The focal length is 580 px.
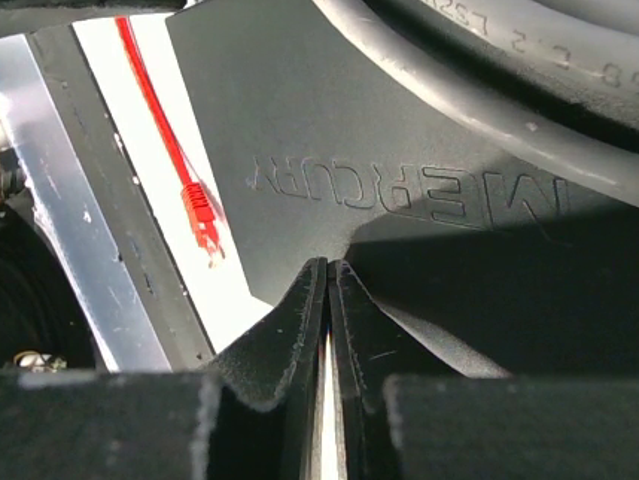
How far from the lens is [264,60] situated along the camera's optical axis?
143 millimetres

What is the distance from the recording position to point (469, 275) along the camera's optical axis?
11.4cm

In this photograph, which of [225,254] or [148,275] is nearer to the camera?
[225,254]

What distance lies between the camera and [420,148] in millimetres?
111

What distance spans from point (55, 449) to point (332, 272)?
4.34 inches

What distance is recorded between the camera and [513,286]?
10.6cm

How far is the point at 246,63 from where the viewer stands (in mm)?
150

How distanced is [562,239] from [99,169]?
38.9 centimetres

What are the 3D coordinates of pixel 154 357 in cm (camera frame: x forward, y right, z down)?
(53.5, -14.8, 10.5)

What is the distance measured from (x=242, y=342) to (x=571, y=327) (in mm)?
55

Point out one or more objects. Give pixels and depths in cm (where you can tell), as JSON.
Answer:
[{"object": "grey cable", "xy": [520, 27]}, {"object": "black box", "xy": [446, 275], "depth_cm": 12.0}]

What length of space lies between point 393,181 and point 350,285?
2.4cm

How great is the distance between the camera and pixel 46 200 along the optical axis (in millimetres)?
726

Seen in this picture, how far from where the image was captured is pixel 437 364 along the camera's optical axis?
0.084m

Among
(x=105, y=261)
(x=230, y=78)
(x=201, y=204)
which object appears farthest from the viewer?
(x=105, y=261)

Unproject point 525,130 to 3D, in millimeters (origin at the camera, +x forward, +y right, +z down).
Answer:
(84, 30, -16)

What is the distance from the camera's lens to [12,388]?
0.035 meters

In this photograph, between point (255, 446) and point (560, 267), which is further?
point (560, 267)
